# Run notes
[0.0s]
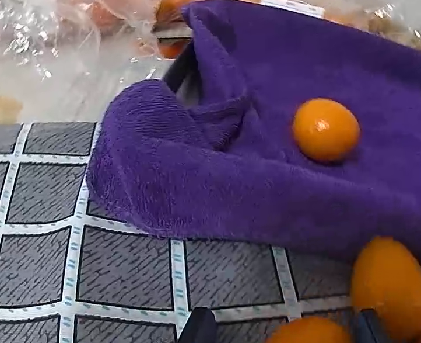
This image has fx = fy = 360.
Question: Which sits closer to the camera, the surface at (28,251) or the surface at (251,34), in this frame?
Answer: The surface at (28,251).

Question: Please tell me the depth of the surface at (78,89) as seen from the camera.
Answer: 0.22 metres.

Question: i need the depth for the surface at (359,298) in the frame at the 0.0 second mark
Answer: 0.11 metres.

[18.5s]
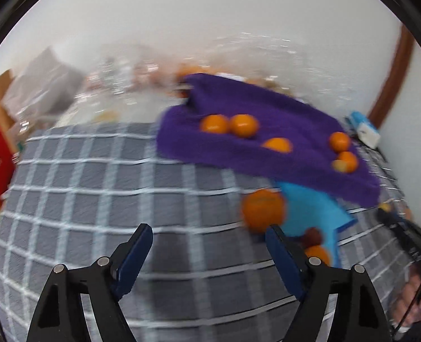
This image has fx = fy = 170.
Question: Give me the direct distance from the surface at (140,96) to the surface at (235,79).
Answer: 0.19 metres.

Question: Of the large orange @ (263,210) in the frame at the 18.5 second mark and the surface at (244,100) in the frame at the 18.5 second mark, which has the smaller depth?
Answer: The large orange @ (263,210) in the frame at the 18.5 second mark.

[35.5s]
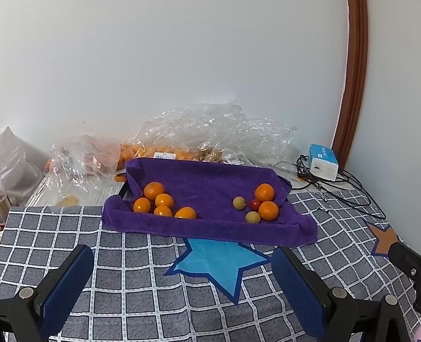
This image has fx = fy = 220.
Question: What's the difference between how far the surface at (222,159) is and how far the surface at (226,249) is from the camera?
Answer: 0.20 metres.

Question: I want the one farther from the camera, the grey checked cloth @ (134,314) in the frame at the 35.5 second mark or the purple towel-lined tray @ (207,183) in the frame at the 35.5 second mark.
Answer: The purple towel-lined tray.

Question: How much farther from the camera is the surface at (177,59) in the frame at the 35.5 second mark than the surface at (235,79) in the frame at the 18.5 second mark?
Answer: 0.22 metres.

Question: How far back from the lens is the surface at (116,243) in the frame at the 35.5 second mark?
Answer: 0.31 metres.

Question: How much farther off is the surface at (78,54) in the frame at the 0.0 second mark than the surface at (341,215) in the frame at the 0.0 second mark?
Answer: 0.10 metres.

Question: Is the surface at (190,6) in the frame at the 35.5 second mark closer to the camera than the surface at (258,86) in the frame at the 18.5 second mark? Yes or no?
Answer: No.

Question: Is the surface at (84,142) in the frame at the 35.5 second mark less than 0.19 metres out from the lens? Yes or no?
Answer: No.

